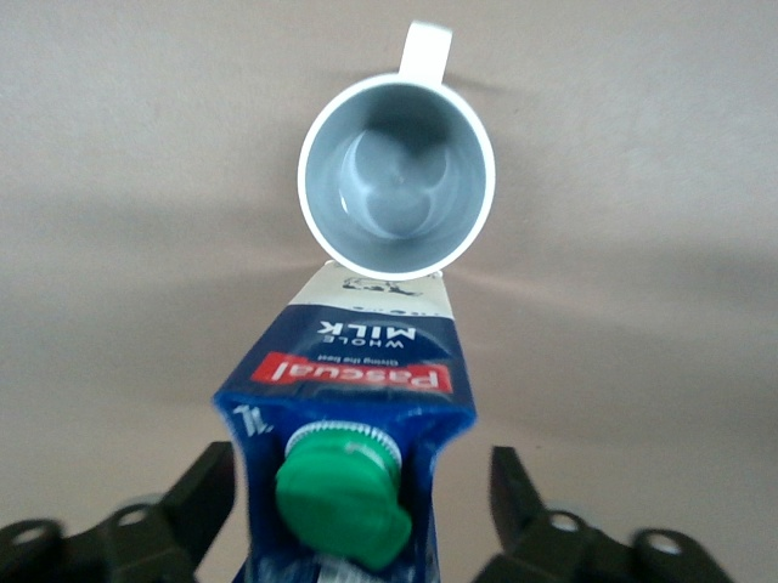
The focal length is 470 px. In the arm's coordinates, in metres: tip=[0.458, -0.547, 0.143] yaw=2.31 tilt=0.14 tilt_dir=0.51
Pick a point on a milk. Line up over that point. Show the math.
Milk: pixel (365, 378)
Going straight down, the gripper lands at: (363, 474)
Offset right in the picture ≈ 0.006 m
Offset up in the picture ≈ 0.048 m
Picture right, in the arm's axes = (cos(yaw), sin(yaw)) = (cos(2.31), sin(2.31)) = (-0.674, 0.739)
Picture up, in the arm's axes = (-sin(yaw), cos(yaw)) = (-0.739, -0.674)
Move = offset right × picture right + offset up × picture up = 0.006 × (-0.674, 0.739) + 0.048 × (-0.739, -0.674) = (-0.040, -0.028) m
New position = tip + move = (0.458, -0.547) + (-0.040, -0.028) = (0.418, -0.575) m
Length of the move = √((-0.040)² + (-0.028)²) = 0.049 m
Lined up before the move (within 0.02 m)? 0.049 ≥ 0.02, so no
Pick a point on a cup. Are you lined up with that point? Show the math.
Cup: pixel (398, 188)
Going straight down, the gripper lands at: (363, 474)
Offset right in the picture ≈ 0.011 m
Offset up in the picture ≈ 0.097 m
Picture right, in the arm's axes = (cos(yaw), sin(yaw)) = (cos(2.31), sin(2.31)) = (-0.674, 0.739)
Picture up, in the arm's axes = (-sin(yaw), cos(yaw)) = (-0.739, -0.674)
Move = offset right × picture right + offset up × picture up = 0.011 × (-0.674, 0.739) + 0.097 × (-0.739, -0.674) = (-0.079, -0.057) m
New position = tip + move = (0.458, -0.547) + (-0.079, -0.057) = (0.379, -0.604) m
Length of the move = √((-0.079)² + (-0.057)²) = 0.097 m
Lined up (within 0.02 m)? 0.097 ≥ 0.02, so no
